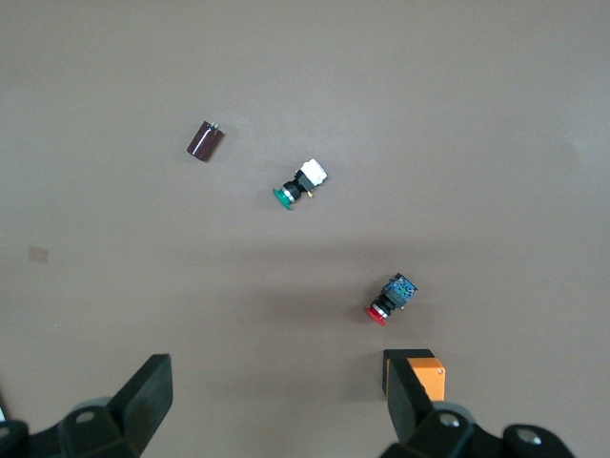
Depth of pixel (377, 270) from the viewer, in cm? 57.4 centimetres.
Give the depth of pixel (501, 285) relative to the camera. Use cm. 57.7 centimetres.
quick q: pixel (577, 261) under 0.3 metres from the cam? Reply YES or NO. NO.
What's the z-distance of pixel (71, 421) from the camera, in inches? 4.1 inches.
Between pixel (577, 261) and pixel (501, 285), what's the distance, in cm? 12.3 centimetres.
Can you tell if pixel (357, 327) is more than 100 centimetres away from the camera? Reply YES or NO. NO.
